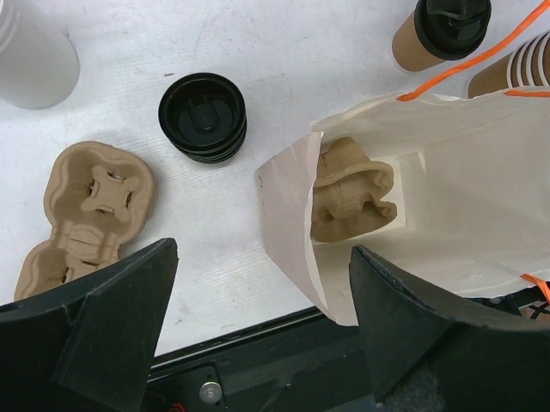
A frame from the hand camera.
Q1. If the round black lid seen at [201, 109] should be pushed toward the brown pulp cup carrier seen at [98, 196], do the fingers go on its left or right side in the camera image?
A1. right

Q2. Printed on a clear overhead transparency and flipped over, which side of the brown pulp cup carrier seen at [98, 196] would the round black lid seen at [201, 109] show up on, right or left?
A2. left

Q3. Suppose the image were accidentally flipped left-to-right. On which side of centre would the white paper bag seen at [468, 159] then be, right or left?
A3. left

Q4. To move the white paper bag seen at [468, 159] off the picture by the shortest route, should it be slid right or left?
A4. right

